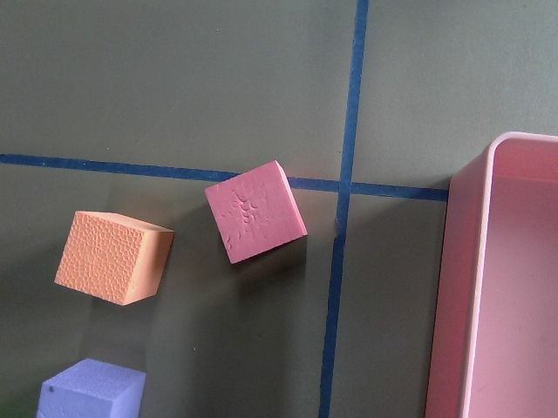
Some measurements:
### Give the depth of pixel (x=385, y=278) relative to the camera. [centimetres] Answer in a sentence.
The distance between the lens and pixel (x=385, y=278) is 34.7 cm.

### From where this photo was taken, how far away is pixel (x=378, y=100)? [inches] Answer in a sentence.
In this image, the depth of pixel (x=378, y=100) is roughly 14.0 in.

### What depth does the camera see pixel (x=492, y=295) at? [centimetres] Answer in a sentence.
From the viewpoint of this photo, pixel (x=492, y=295) is 33.4 cm away.

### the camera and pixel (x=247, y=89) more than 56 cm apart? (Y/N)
N

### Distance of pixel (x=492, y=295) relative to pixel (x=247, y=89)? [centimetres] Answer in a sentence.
Pixel (x=247, y=89) and pixel (x=492, y=295) are 27.7 cm apart.

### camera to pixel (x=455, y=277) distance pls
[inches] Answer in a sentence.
In camera coordinates, pixel (x=455, y=277) has a depth of 11.5 in.

